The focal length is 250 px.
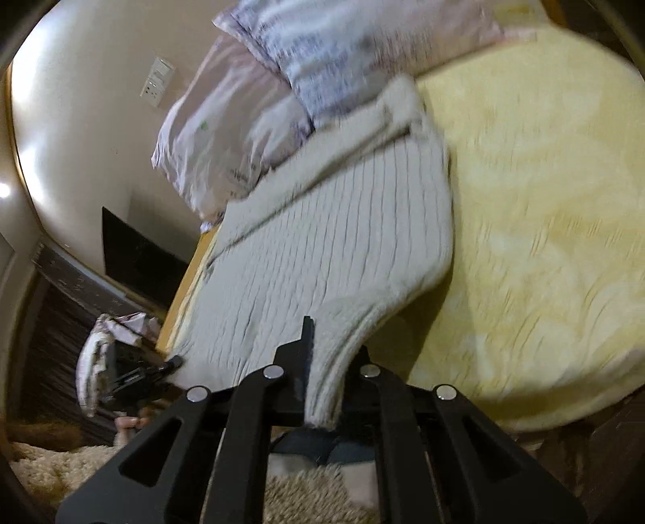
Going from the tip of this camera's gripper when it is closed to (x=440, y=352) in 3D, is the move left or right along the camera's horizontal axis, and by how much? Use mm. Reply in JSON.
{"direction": "right", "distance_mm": 61}

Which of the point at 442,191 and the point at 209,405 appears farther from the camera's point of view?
the point at 442,191

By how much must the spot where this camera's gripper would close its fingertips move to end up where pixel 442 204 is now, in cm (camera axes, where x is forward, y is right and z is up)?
(2.3, 8.1, 7.7)

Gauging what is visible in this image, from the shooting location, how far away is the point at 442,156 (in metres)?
0.174

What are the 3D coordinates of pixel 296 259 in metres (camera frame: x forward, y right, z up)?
(0.247, -0.024, 0.003)

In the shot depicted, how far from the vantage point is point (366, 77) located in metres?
0.320

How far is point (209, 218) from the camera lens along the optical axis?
733mm

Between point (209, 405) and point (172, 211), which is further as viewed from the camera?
point (172, 211)

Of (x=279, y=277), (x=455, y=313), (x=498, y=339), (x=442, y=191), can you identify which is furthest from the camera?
(x=279, y=277)

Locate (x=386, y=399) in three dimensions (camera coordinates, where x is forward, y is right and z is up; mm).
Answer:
(65, 20, -41)

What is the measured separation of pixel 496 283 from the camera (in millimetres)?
106

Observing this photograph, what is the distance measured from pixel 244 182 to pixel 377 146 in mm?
432

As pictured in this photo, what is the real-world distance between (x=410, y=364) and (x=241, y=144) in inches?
22.00

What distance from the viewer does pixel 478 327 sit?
0.340 ft

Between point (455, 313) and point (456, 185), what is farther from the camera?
point (456, 185)

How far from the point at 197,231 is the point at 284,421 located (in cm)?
116.8

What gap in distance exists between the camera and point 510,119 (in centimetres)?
13.8

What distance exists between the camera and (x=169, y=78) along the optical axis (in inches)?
18.43

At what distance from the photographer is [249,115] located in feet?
1.490

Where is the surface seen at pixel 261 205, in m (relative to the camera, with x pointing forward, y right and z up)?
(0.415, -0.105, 0.100)

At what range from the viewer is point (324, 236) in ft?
0.768

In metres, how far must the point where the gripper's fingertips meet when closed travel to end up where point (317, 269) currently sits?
0.093

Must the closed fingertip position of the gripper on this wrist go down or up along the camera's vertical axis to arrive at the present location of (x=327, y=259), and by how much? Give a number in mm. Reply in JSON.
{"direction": "up", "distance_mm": 39}

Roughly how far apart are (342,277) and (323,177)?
167 millimetres

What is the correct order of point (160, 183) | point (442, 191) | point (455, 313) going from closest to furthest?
point (455, 313)
point (442, 191)
point (160, 183)

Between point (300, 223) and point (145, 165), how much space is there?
0.924 metres

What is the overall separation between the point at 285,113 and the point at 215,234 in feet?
1.424
